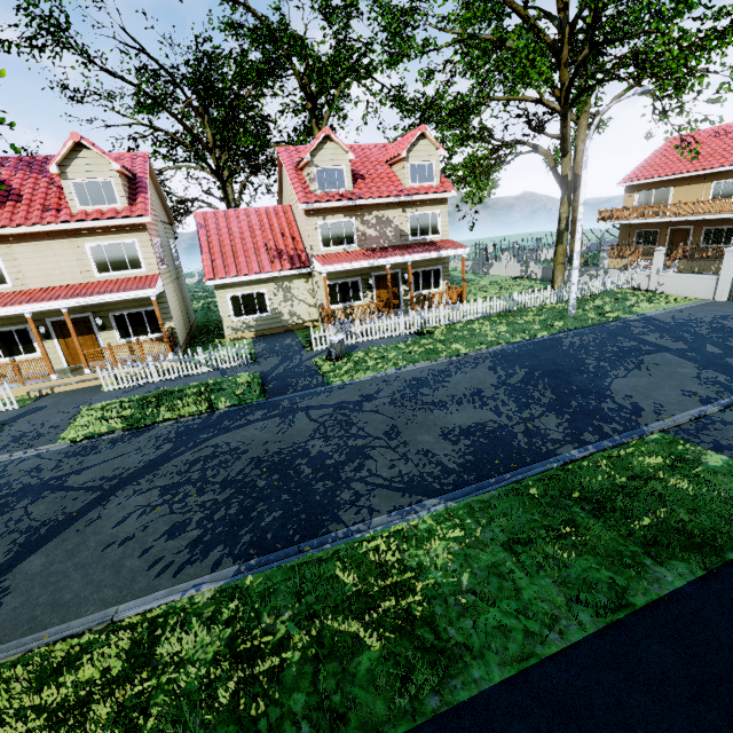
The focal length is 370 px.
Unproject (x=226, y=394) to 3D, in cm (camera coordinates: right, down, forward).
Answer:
(-496, 99, 1295)

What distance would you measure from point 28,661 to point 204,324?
21978 millimetres

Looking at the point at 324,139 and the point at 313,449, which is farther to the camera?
the point at 324,139

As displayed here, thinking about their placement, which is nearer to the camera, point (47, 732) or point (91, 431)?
point (47, 732)

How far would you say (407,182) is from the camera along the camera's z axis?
19.3m

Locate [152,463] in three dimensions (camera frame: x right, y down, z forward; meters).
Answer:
(-5.44, 2.47, 9.34)

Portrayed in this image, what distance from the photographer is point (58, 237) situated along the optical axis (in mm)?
15234

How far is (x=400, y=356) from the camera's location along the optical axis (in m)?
14.8

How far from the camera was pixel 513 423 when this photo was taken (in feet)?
30.9

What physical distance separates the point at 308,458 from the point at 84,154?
15789 mm

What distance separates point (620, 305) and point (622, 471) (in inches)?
613

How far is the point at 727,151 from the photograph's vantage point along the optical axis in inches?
1005

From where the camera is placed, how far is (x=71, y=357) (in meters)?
16.7

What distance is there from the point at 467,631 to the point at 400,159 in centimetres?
2030

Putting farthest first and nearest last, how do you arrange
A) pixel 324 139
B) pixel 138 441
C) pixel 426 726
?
1. pixel 324 139
2. pixel 138 441
3. pixel 426 726

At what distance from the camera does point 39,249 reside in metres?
15.1

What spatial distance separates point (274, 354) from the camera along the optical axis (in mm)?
16781

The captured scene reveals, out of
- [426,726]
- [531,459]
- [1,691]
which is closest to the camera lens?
[426,726]

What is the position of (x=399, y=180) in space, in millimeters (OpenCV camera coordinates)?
(1748, -9966, 19625)

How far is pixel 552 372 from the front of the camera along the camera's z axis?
1211 centimetres

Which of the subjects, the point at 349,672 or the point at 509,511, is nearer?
the point at 349,672

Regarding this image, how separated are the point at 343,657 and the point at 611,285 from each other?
2571 cm

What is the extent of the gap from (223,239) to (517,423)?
671 inches
